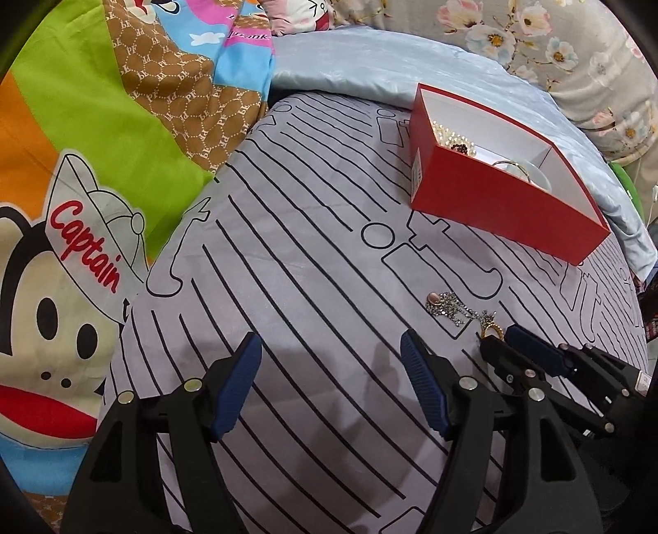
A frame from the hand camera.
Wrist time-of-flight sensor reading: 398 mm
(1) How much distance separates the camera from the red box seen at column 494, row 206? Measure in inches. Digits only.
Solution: 6.8
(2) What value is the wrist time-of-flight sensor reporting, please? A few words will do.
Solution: It reads 398 mm.
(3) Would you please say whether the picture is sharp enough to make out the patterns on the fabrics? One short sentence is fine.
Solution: Yes, the image is sharp enough to see the fabric patterns clearly.
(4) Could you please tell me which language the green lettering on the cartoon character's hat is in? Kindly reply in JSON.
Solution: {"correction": "The lettering on the hat is red, not green.", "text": "Captain", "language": "English"}
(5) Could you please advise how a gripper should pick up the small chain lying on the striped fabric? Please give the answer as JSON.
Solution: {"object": "small chain", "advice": ["Approach slowly from above", "Pinch it gently without catching the fabric", "Lift slowly so it does not snag or tangle"]}
